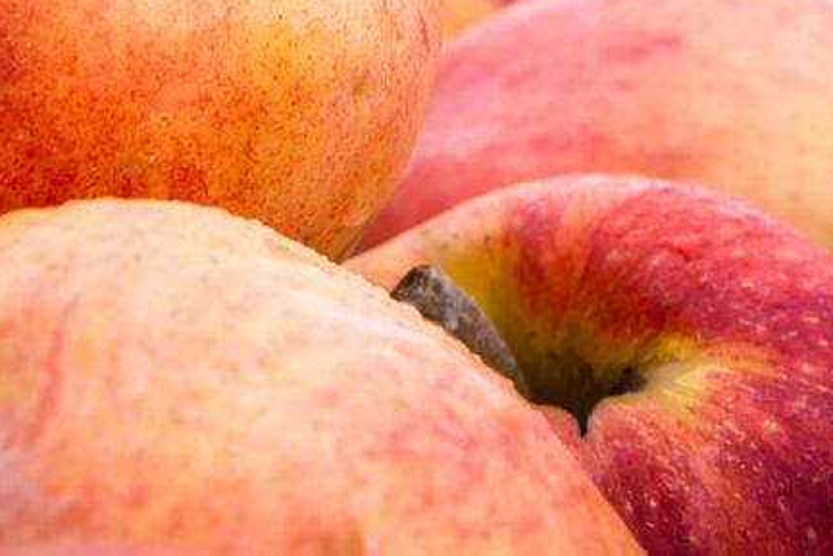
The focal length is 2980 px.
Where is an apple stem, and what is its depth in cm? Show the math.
Location: (460, 320)
Edge pixels: (408, 274), (533, 395)
Span in pixels = sqrt((533 - 408)**2 + (395 - 274)**2) = 174 px
Physical span ~ 1.7 cm
Distance from the camera = focal length * physical span / span in pixels = 2980 * 1.7 / 174 = 29.1 cm
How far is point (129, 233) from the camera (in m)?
0.25
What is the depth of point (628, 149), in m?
0.39
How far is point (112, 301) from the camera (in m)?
0.24
